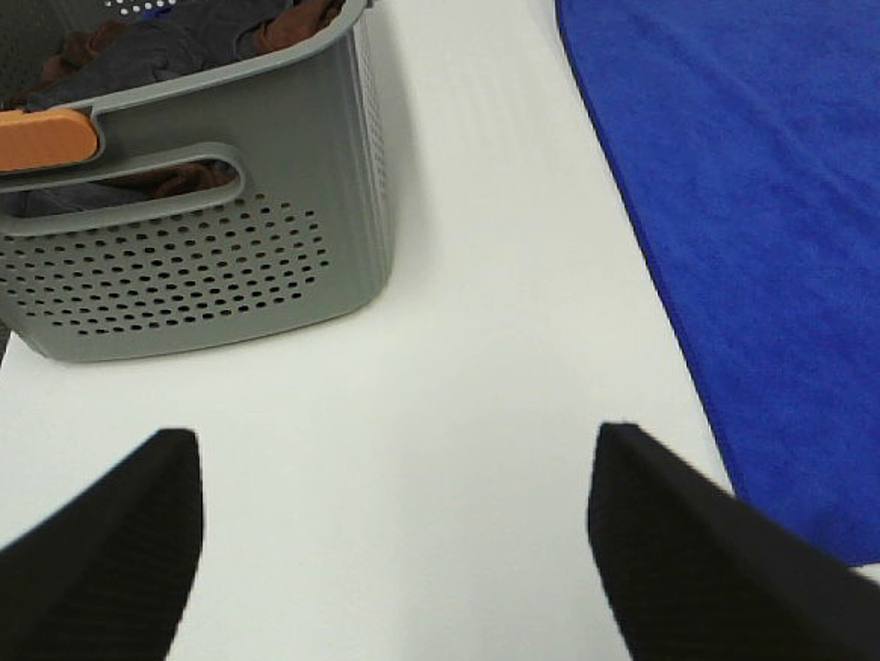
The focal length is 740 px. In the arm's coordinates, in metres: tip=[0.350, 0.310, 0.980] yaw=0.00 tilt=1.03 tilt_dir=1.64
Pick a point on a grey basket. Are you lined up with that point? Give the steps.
Grey basket: at (171, 256)
Spot straight below the gripper: below the image
Gap right in the image ≈ -0.129 m
Gap up in the image ≈ 0.197 m
Image right, in the arm's axes = (cos(yaw), sin(yaw)) = (cos(0.00), sin(0.00)) = (1.000, 0.000)
Image up, in the arm's axes = (-sin(yaw), cos(yaw)) = (0.000, 1.000)
Move = gap right × image right + gap up × image up = -0.129 × (1.000, 0.000) + 0.197 × (0.000, 1.000) = (-0.129, 0.197) m
Goal = tip + move = (0.350, 0.310) + (-0.129, 0.197) = (0.221, 0.507) m
Length of the move = √((-0.129)² + 0.197²) = 0.235 m
Lined up (within 0.02 m)? 0.235 ≥ 0.02, so no
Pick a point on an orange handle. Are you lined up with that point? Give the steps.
Orange handle: at (3, 141)
Spot straight below the gripper: below the image
Gap right in the image ≈ -0.164 m
Gap up in the image ≈ 0.183 m
Image right, in the arm's axes = (cos(yaw), sin(yaw)) = (cos(0.00), sin(0.00)) = (1.000, 0.000)
Image up, in the arm's axes = (-sin(yaw), cos(yaw)) = (0.000, 1.000)
Move = gap right × image right + gap up × image up = -0.164 × (1.000, 0.000) + 0.183 × (0.000, 1.000) = (-0.164, 0.183) m
Goal = tip + move = (0.350, 0.310) + (-0.164, 0.183) = (0.186, 0.493) m
Length of the move = √((-0.164)² + 0.183²) = 0.246 m
Lined up (within 0.02 m)? 0.246 ≥ 0.02, so no
